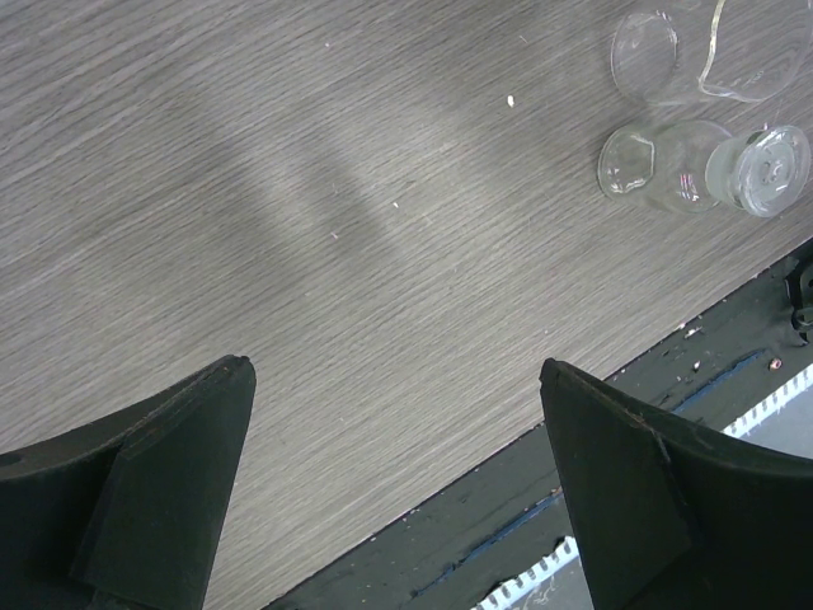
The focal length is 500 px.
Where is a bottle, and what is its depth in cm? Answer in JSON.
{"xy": [687, 165], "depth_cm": 23.4}
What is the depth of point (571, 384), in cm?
12.5
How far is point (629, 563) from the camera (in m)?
0.093
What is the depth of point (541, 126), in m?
0.266
